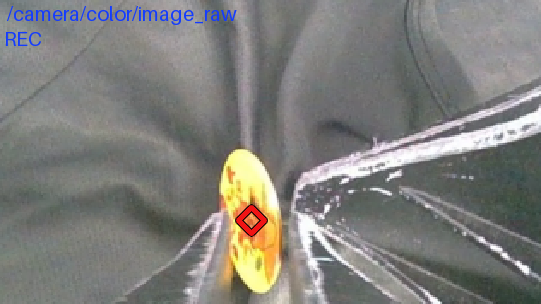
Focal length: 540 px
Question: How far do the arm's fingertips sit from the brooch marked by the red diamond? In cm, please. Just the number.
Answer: 0.8

